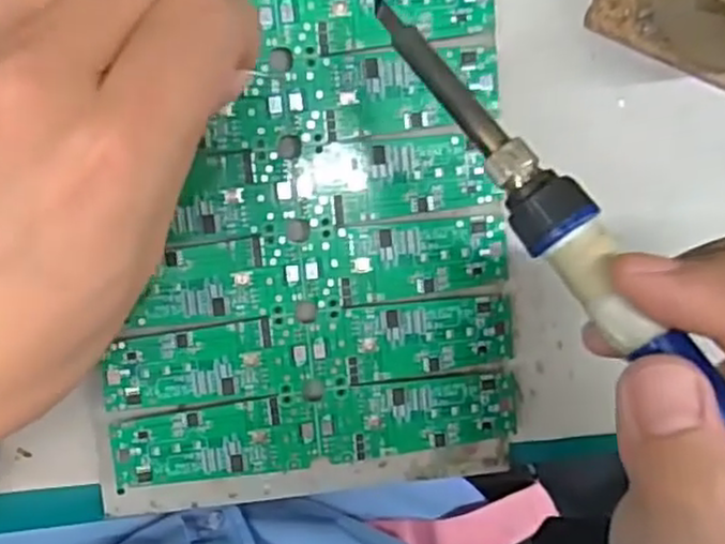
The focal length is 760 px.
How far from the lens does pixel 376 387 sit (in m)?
0.281

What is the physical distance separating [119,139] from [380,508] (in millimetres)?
407

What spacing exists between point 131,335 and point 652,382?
16.4 cm

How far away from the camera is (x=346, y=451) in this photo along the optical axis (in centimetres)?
28.1

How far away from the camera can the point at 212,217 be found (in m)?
0.260

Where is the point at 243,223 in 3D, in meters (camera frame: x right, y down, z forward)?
(-0.043, -0.017, 0.264)

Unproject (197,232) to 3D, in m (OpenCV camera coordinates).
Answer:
(-0.058, -0.013, 0.260)

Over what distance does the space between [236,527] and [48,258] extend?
0.283 metres

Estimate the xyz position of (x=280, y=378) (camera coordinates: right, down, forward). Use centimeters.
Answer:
(-3.1, 3.9, 27.2)

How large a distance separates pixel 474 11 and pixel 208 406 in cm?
16.6

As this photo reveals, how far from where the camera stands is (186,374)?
26.4 cm

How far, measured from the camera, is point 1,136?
0.479 ft

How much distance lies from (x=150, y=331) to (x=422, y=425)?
106 mm

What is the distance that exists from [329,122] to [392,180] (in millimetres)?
30

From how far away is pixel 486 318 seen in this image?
11.32 inches

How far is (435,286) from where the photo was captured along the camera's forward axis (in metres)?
0.282

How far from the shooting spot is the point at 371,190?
272mm

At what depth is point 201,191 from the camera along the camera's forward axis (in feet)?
0.847
